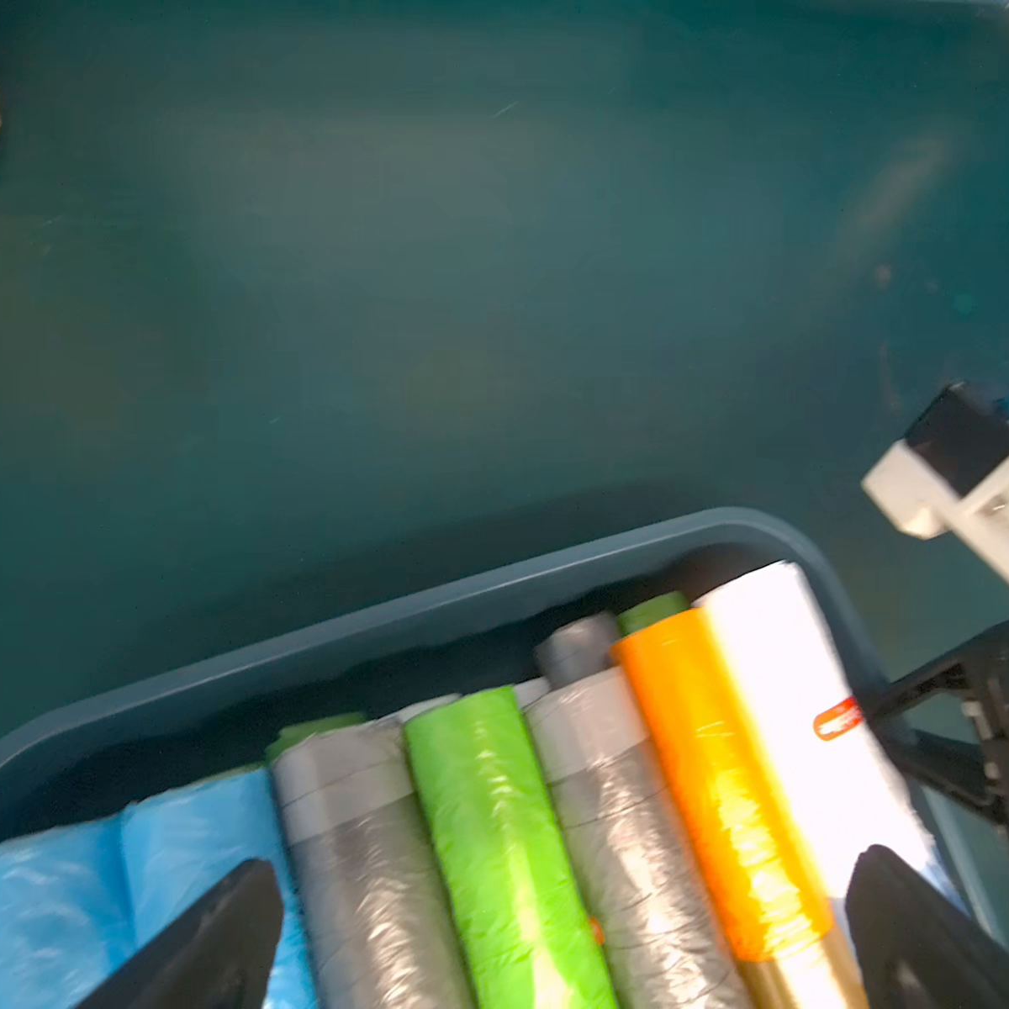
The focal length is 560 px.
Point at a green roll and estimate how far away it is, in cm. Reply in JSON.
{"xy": [525, 930], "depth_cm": 18.2}
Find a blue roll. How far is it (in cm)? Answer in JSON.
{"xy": [38, 901], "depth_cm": 16.1}
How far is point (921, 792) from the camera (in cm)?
22.5
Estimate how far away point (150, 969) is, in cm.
6.9
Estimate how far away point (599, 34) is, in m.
0.44
